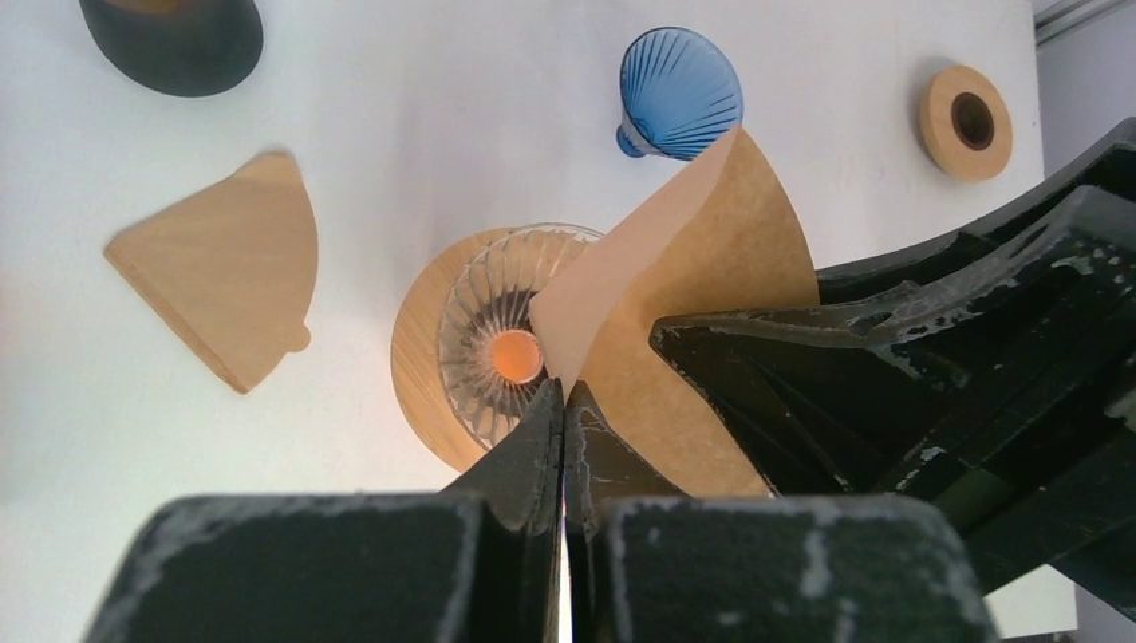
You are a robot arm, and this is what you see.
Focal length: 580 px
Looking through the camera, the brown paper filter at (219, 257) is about thirty-five centimetres away.
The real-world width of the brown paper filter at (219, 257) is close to eleven centimetres.
